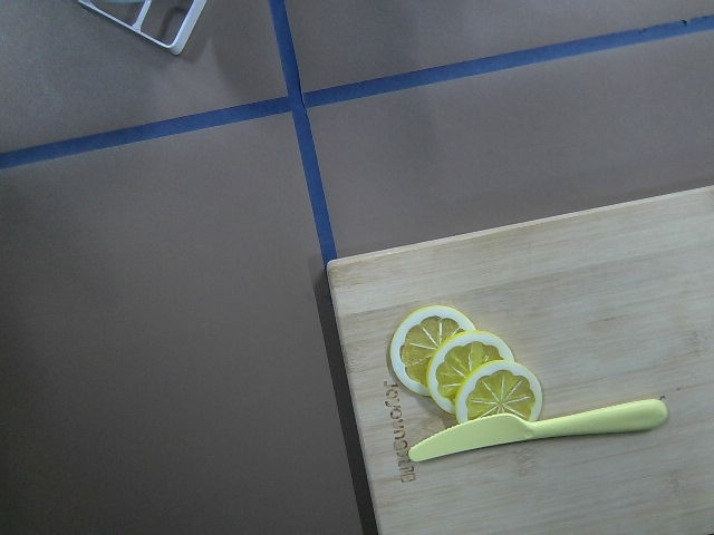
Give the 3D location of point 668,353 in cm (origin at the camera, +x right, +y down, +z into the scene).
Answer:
(21.1, 5.7, 35.1)

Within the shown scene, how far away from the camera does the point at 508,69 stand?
0.345m

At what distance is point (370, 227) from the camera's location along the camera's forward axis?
34.8cm

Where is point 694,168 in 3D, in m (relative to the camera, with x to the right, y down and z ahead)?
(0.231, -0.070, 0.355)

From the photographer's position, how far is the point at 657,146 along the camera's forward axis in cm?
35.3

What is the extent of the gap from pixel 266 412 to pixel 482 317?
159mm

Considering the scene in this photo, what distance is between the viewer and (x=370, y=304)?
33.7 cm

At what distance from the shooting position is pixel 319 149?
0.343m

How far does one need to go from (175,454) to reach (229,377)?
0.064 metres

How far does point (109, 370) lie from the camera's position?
1.130 feet

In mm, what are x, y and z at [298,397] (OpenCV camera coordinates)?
(-40, 86, 352)

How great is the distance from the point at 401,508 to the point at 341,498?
4.1cm

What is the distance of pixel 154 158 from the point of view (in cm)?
33.7

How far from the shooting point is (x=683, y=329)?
35.0 cm

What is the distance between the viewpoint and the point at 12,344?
34.0cm

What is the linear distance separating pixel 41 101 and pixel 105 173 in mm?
60

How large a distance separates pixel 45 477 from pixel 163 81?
0.275m

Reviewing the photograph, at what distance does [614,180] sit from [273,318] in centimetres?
24.9
